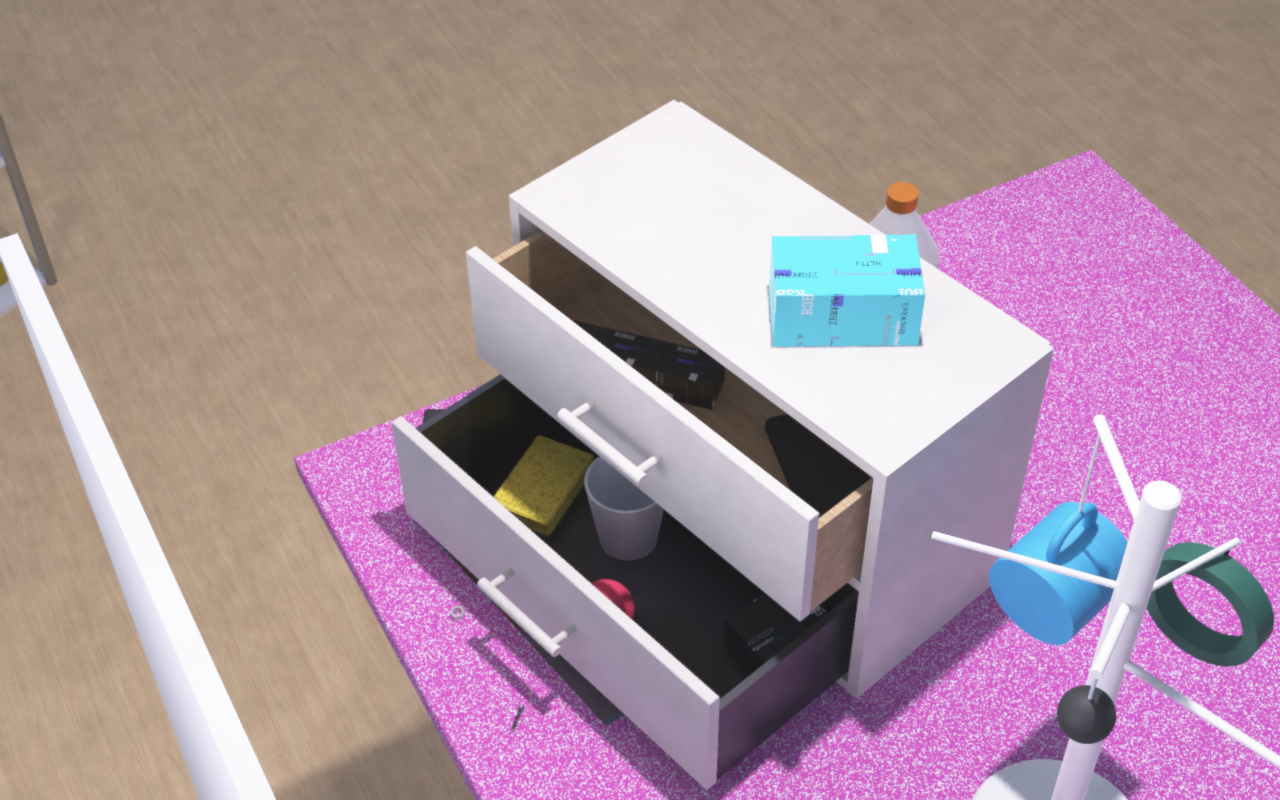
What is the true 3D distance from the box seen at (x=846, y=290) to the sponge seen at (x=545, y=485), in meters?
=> About 0.45m.
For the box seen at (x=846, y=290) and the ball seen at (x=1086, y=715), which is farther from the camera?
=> That would be the box.
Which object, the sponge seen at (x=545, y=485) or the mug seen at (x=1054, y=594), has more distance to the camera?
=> My answer is the sponge.
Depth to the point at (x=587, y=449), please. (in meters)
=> Maybe 1.91m.
